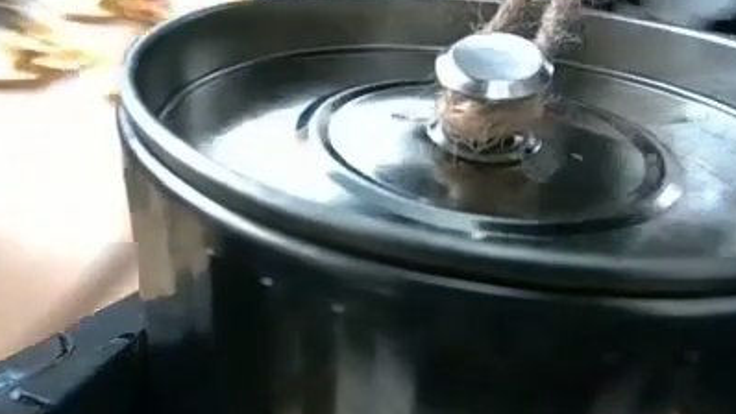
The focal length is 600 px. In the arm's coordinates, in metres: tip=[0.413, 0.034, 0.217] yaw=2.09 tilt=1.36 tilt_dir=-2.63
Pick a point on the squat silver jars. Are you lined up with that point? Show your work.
Squat silver jars: at (526, 209)
Where the gripper would land if lowered vertically: (434, 300)
Gap right in the picture ≈ 0.007 m
Gap up in the picture ≈ -0.019 m, ignoring height (the point only appears above the landing spot because of the viewpoint)
Picture right, in the arm's axes = (cos(yaw), sin(yaw)) = (cos(2.09), sin(2.09)) = (-0.496, 0.868)
Picture up, in the arm's axes = (-sin(yaw), cos(yaw)) = (-0.868, -0.496)
Move = gap right × picture right + gap up × picture up = 0.007 × (-0.496, 0.868) + (-0.019) × (-0.868, -0.496) = (0.013, 0.015) m
Target = tip + move = (0.413, 0.034) + (0.013, 0.015) = (0.426, 0.049) m
Length of the move = √(0.013² + 0.015²) = 0.01985 m
Lined up (within 0.02 m)? 0.01985 < 0.02, so yes
